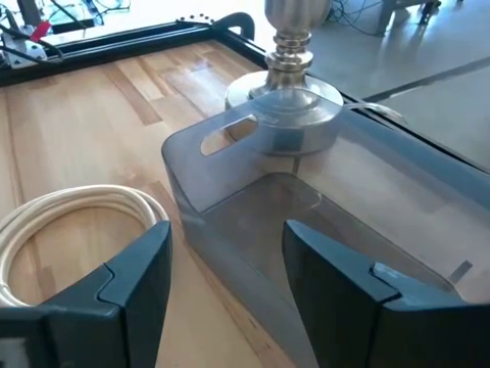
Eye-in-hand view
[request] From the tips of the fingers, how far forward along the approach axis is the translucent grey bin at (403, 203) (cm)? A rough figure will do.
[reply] 17
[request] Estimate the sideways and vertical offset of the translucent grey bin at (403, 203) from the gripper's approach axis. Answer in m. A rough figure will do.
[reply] 0.16 to the right and 0.06 down
